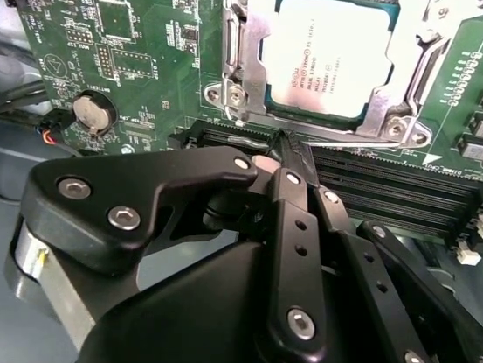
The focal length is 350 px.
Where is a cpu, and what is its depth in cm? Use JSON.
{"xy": [331, 57], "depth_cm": 13.1}
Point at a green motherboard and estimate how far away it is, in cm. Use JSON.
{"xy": [118, 40], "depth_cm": 15.7}
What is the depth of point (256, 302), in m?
0.074
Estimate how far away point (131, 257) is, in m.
0.072
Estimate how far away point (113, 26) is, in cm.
15.3
